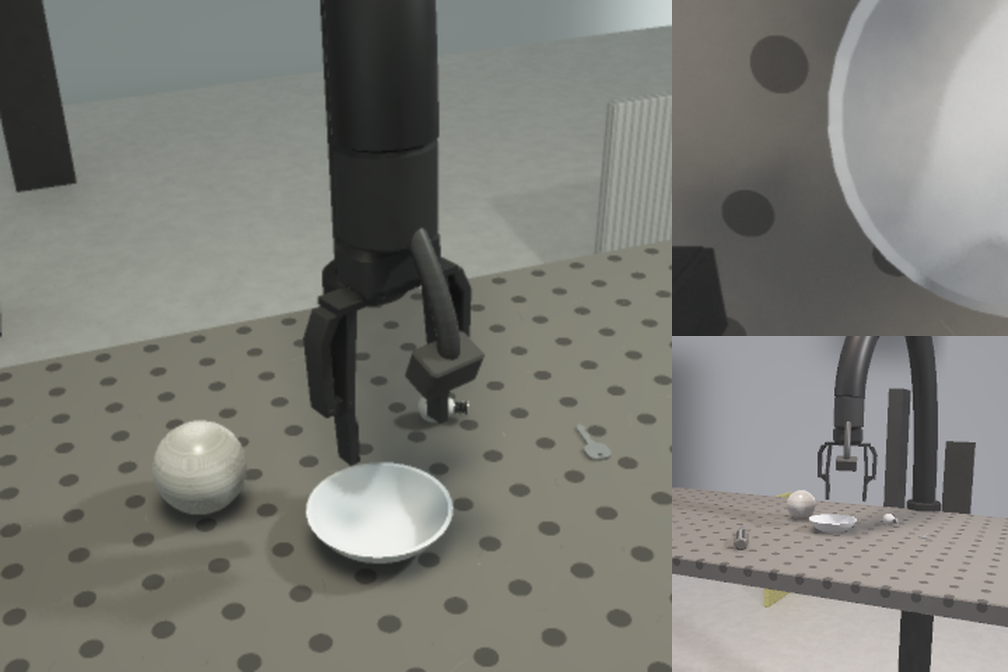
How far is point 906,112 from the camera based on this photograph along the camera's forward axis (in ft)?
0.41

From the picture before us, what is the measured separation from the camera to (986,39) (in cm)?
12.0

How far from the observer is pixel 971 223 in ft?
0.43

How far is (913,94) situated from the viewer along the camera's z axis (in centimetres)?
12.5

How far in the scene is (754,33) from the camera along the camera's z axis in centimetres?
13.5
